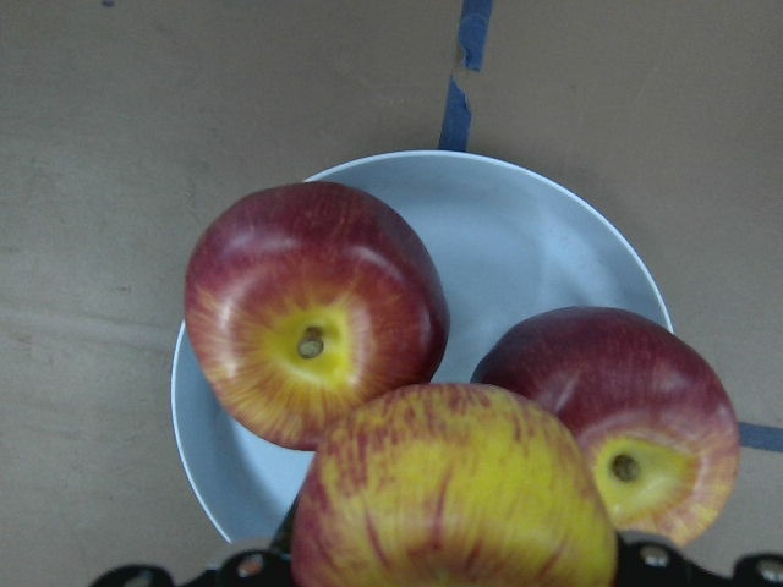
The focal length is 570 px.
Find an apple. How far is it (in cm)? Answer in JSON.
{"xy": [316, 312], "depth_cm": 14.6}
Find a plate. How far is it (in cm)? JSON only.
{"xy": [520, 250], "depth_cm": 20.7}
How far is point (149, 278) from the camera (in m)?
0.22
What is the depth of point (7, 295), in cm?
21.7
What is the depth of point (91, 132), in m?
0.20
